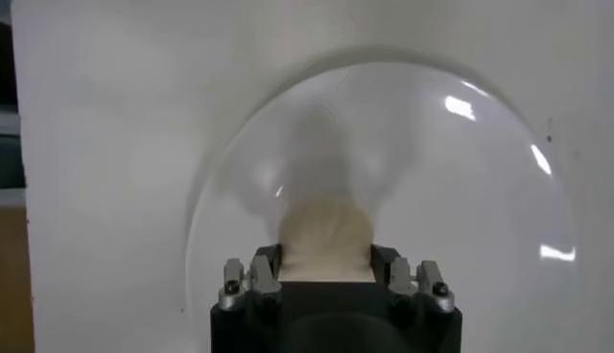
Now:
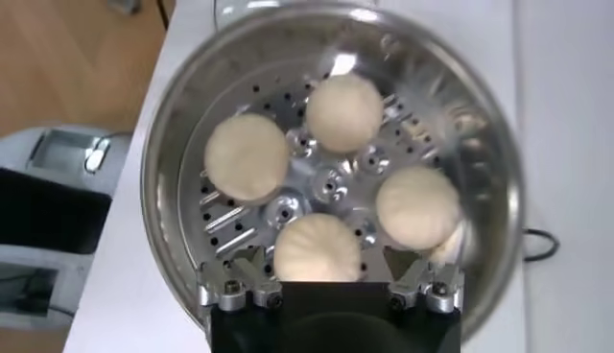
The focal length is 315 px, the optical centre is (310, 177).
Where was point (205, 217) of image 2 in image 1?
out of view
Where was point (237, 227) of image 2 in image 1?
out of view
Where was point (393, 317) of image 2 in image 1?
on the gripper
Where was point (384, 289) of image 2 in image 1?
on the gripper
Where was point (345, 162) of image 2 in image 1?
out of view
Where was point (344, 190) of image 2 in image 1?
out of view
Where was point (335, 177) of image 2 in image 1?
out of view
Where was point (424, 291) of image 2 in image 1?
on the gripper
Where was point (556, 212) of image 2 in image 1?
out of view
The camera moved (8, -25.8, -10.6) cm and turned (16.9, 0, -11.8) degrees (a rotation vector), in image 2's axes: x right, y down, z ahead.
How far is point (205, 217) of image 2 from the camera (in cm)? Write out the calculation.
Match in image 1: out of view, so can't triangulate
Depth ≈ 28.6 cm
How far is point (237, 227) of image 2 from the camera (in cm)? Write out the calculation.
Match in image 1: out of view, so can't triangulate
Depth ≈ 28.9 cm
